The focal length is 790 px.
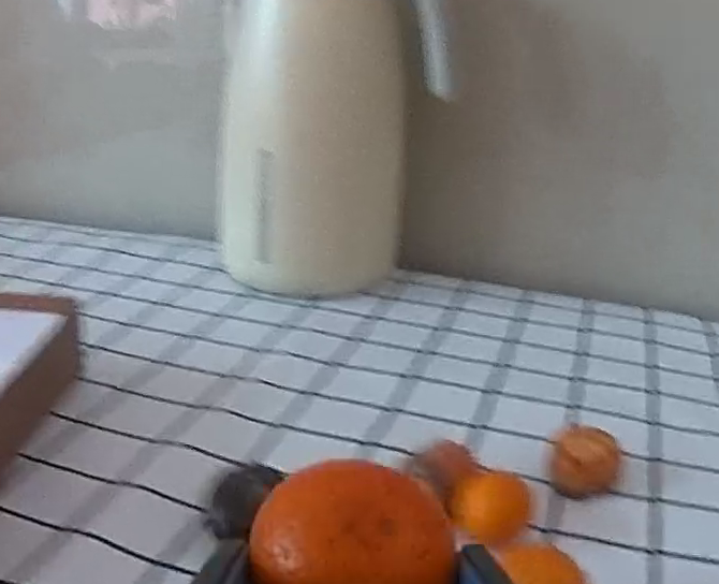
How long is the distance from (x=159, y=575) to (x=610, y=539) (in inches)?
7.44

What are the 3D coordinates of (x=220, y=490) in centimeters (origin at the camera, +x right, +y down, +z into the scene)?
(-5.5, 7.7, 30.5)

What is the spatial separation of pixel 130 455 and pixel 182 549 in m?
0.079

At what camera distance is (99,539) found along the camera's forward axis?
301 millimetres

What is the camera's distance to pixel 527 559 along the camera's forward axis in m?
0.253

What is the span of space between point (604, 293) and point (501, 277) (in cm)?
8.4

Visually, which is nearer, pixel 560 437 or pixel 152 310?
pixel 560 437

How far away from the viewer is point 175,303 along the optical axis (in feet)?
1.799

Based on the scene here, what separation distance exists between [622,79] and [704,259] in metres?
0.151

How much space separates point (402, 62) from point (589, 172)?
164 mm

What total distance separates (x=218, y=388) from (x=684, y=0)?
428 millimetres

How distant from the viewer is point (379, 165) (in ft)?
1.834

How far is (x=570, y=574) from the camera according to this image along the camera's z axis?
9.74 inches

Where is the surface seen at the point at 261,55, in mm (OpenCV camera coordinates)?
(-66, -163, 530)

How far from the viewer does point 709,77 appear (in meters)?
0.542

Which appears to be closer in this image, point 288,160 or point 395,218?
point 288,160

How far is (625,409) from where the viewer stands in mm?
436

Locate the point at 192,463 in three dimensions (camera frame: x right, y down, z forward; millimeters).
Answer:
(-78, 79, 364)

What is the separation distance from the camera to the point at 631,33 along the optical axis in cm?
55.2

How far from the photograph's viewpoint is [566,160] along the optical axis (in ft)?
1.952

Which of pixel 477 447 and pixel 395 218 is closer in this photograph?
pixel 477 447

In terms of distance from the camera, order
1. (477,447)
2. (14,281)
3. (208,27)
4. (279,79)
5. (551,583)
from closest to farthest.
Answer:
(551,583) → (477,447) → (279,79) → (14,281) → (208,27)

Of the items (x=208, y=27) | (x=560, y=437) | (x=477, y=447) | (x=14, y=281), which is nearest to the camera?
(x=560, y=437)
